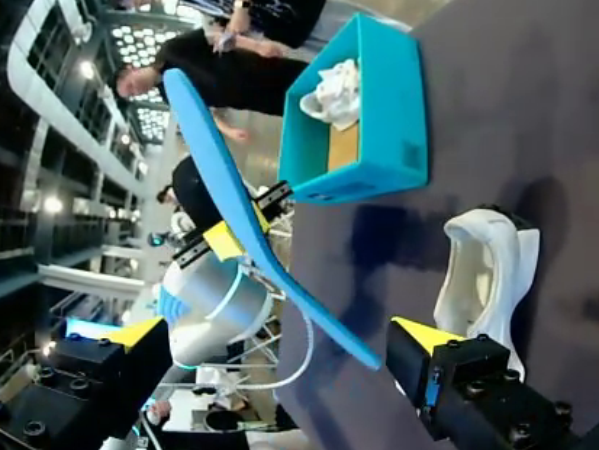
Q1. For this image, determine the depth of pixel (103, 222). [m]
A1. 6.46

Q2. is pixel (138, 173) further away than 3 m from cam
A2. yes

Q3. Camera-to-pixel (303, 321) range? [m]
A3. 0.84

Q4. Which object has the greater depth, pixel (250, 407) or pixel (402, 277)?
A4. pixel (250, 407)

Q5. the depth at pixel (425, 399)? [m]
A5. 0.08

Q6. Pixel (47, 250) is how far from the camera? [m]
A6. 4.99

